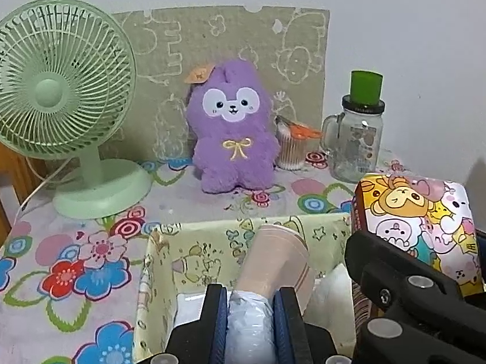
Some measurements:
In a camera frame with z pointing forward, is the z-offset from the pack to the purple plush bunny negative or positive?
positive
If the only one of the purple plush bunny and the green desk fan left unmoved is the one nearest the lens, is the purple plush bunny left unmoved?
no
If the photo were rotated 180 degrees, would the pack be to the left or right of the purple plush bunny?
left
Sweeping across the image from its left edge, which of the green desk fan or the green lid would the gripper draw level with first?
the green desk fan
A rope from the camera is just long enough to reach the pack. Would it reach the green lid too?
no
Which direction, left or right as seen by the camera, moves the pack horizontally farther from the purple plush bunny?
right
